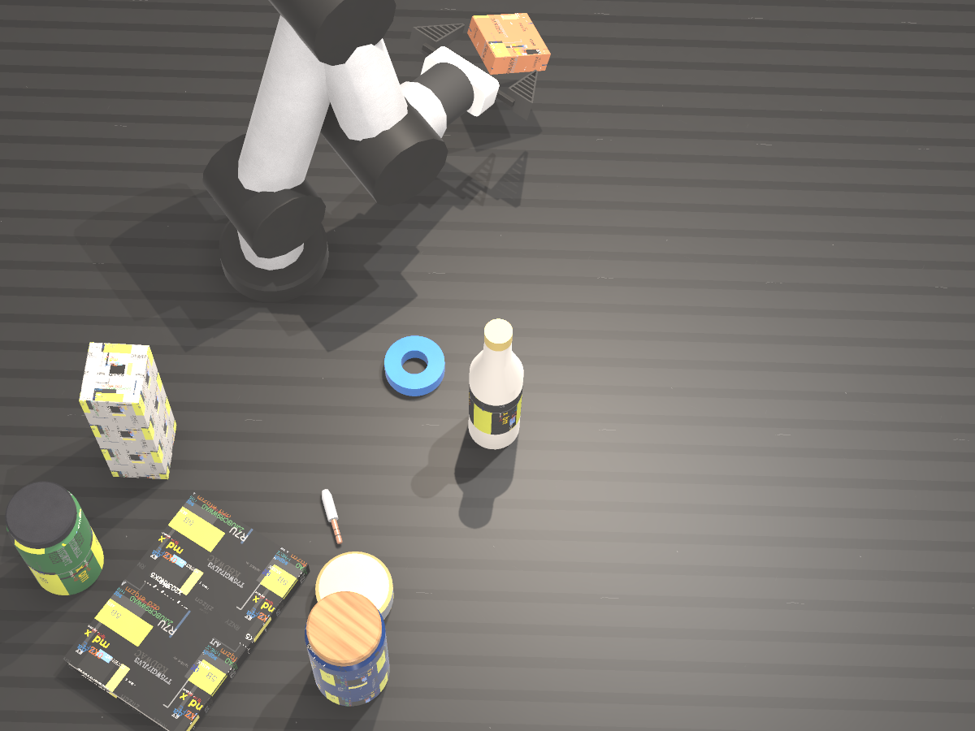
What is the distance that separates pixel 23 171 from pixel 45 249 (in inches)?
4.84

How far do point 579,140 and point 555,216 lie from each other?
0.122 meters

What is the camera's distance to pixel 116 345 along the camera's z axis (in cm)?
175.3

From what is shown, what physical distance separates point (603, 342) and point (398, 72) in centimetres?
47.9

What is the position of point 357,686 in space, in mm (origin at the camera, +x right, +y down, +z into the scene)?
(-136, 334, 1711)

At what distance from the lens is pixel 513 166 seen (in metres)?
2.108

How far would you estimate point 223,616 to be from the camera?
1796mm

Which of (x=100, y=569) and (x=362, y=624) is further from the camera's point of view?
(x=100, y=569)

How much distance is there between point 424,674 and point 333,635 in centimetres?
17.4

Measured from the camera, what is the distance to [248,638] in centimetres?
178.5

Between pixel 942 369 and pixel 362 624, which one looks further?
pixel 942 369

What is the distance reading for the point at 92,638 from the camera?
178.1cm

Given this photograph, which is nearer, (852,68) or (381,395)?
(381,395)

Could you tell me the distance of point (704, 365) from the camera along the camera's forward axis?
1977 millimetres

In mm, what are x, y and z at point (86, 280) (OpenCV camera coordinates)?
(-492, -104, 2018)

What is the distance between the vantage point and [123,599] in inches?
70.97

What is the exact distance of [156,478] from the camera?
6.217ft
